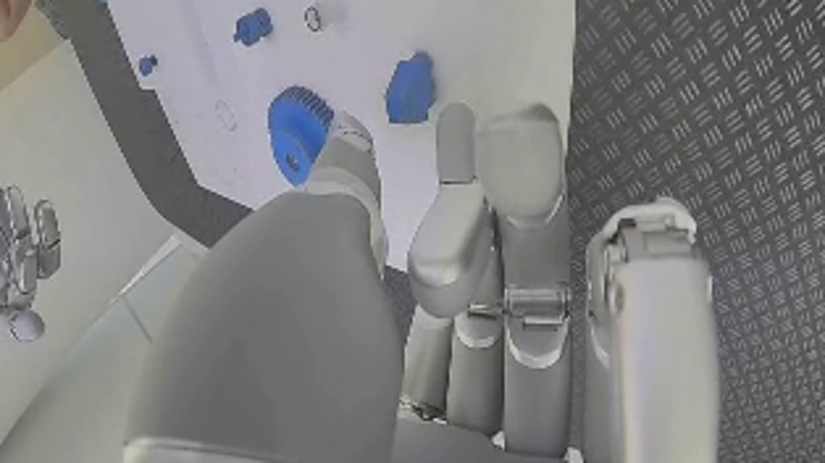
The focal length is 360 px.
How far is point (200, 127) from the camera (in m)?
0.29
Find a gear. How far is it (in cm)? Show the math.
Position in the image: (295, 130)
Opposite edges: (276, 165), (313, 92)
Apparent size = sqrt((313 - 276)^2 + (165 - 92)^2) = 82 px
Physical size ≈ 4.6 cm
Depth = focal length * physical size / apparent size = 360 * 4.6 / 82 = 20.2 cm
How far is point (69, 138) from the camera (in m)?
1.09
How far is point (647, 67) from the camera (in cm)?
9.6
